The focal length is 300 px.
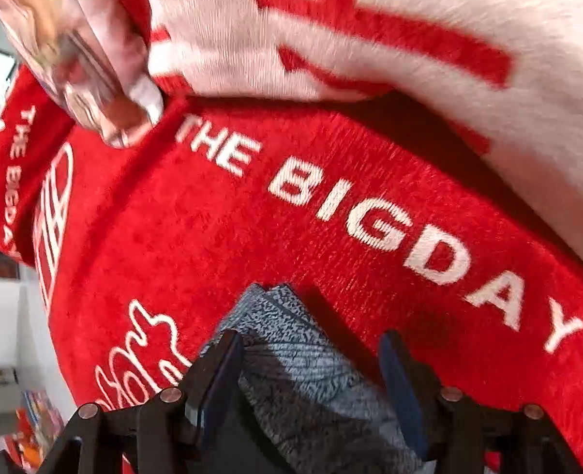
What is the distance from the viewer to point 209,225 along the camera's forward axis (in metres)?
0.192

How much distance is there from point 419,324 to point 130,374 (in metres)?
0.220

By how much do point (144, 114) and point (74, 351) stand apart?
0.260 meters

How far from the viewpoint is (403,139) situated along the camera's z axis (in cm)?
15.3

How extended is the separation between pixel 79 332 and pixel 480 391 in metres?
0.354

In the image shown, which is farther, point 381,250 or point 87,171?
point 87,171

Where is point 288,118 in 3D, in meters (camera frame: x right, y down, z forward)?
(-0.003, -0.078, 0.186)

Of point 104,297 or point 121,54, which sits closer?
point 121,54

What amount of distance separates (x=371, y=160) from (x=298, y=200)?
4.8cm

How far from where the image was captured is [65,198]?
1.036 feet

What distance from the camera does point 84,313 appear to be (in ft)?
0.813

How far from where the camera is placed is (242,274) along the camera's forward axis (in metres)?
0.175

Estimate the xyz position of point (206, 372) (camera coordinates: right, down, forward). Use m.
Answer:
(-0.029, 0.044, 0.088)

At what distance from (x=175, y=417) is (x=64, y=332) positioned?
0.317 meters

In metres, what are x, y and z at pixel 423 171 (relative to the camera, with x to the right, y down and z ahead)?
(0.070, -0.036, 0.146)

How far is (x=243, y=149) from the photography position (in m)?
0.195

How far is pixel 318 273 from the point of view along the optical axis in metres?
0.158

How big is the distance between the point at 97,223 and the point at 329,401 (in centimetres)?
26.2

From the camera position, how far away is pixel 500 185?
0.420 feet

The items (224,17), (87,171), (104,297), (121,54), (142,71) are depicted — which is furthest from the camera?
(87,171)

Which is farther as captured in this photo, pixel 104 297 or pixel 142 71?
pixel 104 297

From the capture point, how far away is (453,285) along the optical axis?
0.131m

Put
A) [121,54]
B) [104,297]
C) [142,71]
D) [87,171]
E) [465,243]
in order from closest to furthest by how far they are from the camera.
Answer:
[465,243]
[121,54]
[142,71]
[104,297]
[87,171]
